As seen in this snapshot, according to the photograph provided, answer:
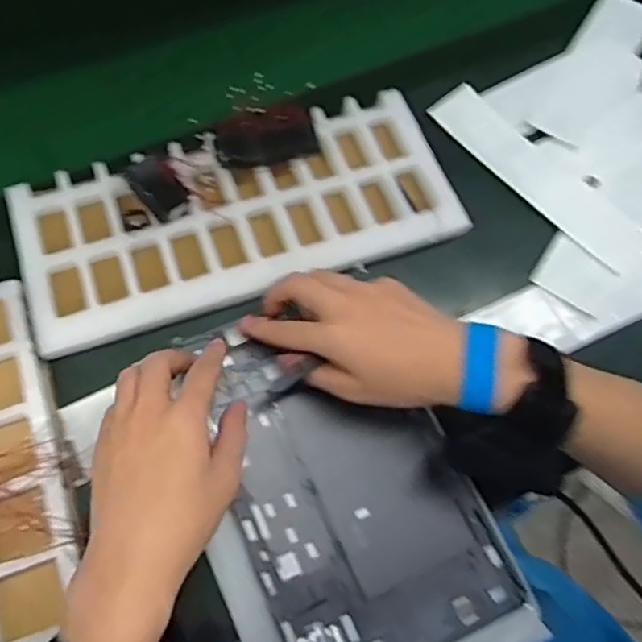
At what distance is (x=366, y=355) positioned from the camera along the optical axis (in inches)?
17.33

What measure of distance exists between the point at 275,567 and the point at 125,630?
15.5cm

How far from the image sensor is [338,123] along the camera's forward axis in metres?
0.545

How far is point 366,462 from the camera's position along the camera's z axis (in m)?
0.486

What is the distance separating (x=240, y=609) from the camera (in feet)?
1.436

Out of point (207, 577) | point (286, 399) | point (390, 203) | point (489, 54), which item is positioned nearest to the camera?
point (207, 577)

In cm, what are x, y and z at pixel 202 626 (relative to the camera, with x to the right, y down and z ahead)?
(-8.7, 20.4, 43.5)

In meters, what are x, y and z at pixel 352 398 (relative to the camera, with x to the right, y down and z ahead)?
(0.016, 0.050, 0.448)

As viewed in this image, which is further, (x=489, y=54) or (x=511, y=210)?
(x=489, y=54)

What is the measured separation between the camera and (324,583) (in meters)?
0.455

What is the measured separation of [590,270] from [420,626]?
1.046 ft

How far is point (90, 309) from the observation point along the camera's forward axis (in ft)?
1.480

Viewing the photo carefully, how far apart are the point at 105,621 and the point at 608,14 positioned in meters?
0.711

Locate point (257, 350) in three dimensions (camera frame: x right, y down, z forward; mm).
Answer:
(-56, 21, 491)

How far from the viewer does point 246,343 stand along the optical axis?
489 mm

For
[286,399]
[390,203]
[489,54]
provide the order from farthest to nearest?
[489,54] → [390,203] → [286,399]

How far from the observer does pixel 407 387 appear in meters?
0.437

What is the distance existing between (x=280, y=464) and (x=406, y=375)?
0.118 meters

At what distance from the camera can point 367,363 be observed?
0.440m

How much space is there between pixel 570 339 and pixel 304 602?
29.3cm

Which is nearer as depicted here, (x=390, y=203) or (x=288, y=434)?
(x=288, y=434)

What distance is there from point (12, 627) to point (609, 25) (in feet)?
2.466

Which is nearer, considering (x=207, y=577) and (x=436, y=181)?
(x=207, y=577)
